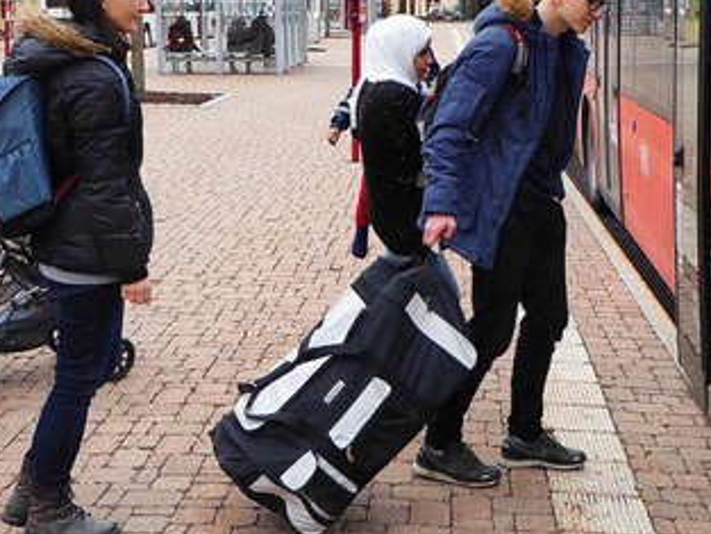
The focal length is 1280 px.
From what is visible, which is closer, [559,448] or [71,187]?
[71,187]

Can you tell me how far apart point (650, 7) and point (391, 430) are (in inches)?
174

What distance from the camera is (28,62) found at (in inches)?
153

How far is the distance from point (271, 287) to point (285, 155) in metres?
6.59

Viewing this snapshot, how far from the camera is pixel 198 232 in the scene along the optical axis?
9.79m

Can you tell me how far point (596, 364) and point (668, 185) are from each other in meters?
1.31

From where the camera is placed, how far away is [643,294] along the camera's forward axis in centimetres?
799

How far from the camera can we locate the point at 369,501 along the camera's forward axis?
4.73 meters

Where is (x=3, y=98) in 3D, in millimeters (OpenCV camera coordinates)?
(-1060, -510, 3938)

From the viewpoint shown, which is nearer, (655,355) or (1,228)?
(1,228)

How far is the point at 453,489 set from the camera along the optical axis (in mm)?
4831

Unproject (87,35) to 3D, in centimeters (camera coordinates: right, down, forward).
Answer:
(-82, -71, 395)

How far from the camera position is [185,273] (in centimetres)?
836

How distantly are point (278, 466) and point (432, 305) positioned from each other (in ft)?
2.39

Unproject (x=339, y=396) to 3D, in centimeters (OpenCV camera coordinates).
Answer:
(-5, 42, 427)

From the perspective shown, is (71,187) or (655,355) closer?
(71,187)

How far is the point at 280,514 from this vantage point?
14.4 feet

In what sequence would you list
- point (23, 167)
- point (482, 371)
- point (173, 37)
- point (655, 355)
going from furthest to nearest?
point (173, 37) → point (655, 355) → point (482, 371) → point (23, 167)

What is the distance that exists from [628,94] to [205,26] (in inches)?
827

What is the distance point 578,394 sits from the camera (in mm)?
5917

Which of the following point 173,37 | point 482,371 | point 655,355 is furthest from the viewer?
point 173,37

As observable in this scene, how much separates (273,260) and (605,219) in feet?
12.0

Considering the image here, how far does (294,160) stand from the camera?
46.0 ft
